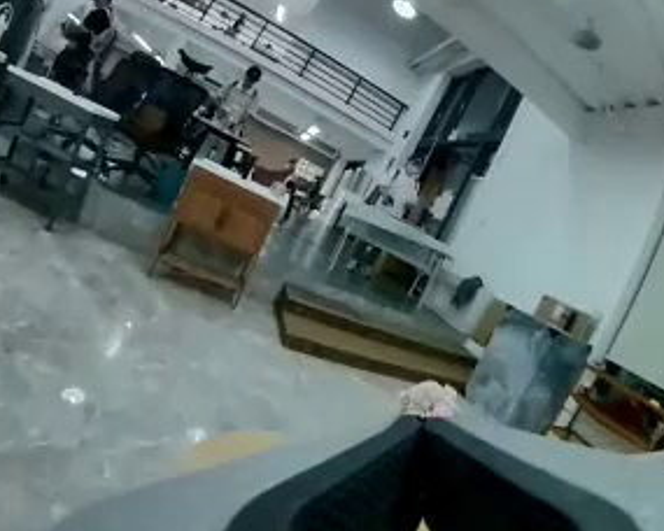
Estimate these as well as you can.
The actual distance between the spot at pixel (569, 306) and the spot at pixel (557, 350) is close to 0.60 m.
The camera sees the spot at pixel (450, 310) at a depth of 3.55 m.
The depth offset of the spot at pixel (520, 166) relative to the spot at pixel (557, 350) is 1.55 m.
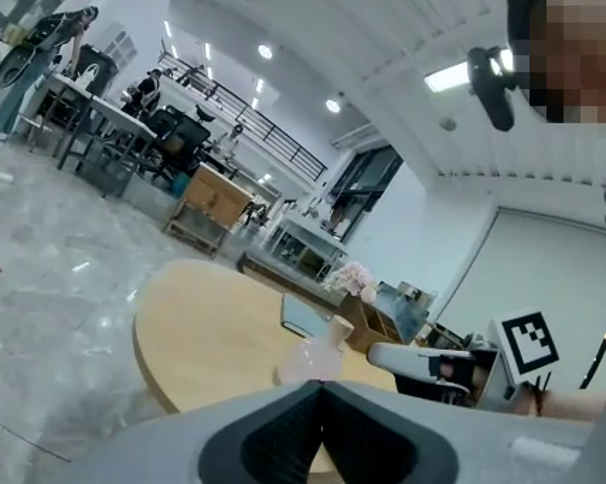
The actual distance between the spot at pixel (438, 136) and the spot at pixel (472, 307) is close to 2.30 m.
The camera sees the spot at pixel (224, 214) at a depth of 2.08 m.
The depth offset of the spot at pixel (332, 78) relative to the spot at pixel (472, 307) is 0.50 m.
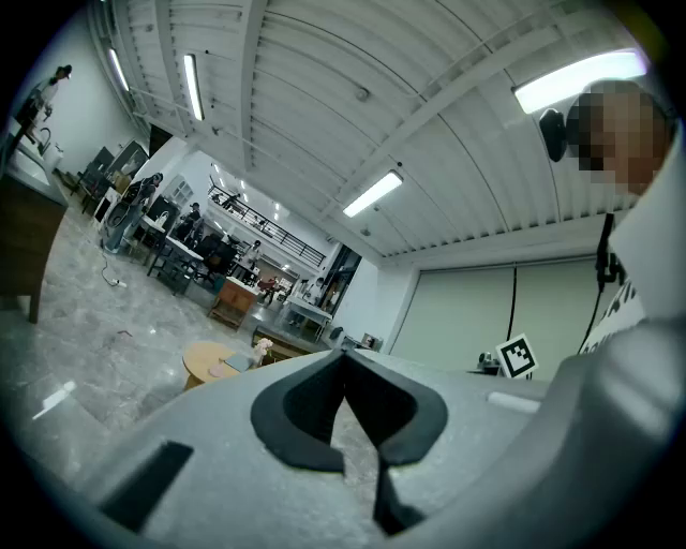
The actual distance between the spot at pixel (267, 153) and the spot at pixel (295, 133) is close to 0.62 m.
The camera sees the spot at pixel (221, 318) at a depth of 2.45 m.
The depth offset of the spot at pixel (200, 287) relative to the spot at pixel (267, 153) is 0.33 m.
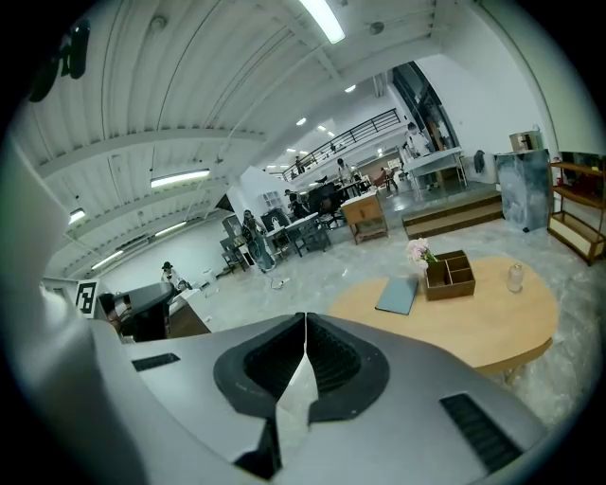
The actual distance between the spot at pixel (359, 316) and the spot at pixel (177, 261) is close to 6.25 m.
The camera sees the spot at pixel (375, 288) at a depth of 0.69 m.
The depth offset of the spot at pixel (237, 224) relative to the spot at pixel (394, 241) is 3.07 m.
